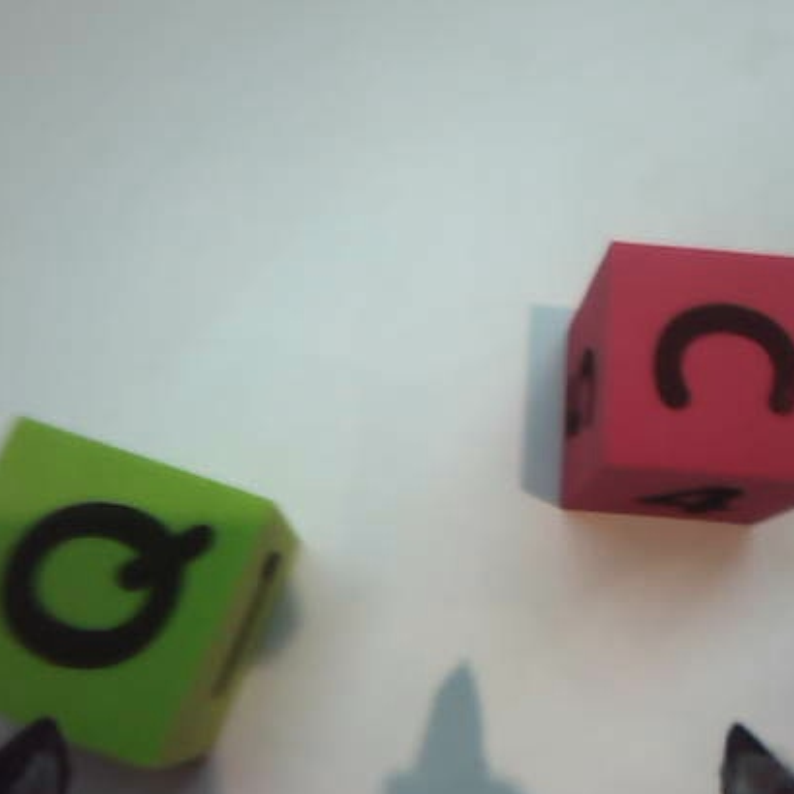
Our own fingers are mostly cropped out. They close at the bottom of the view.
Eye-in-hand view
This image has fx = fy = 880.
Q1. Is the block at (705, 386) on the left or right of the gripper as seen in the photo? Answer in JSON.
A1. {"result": "right"}

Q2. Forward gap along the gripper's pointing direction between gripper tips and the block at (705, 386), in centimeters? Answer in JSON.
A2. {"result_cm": 10}

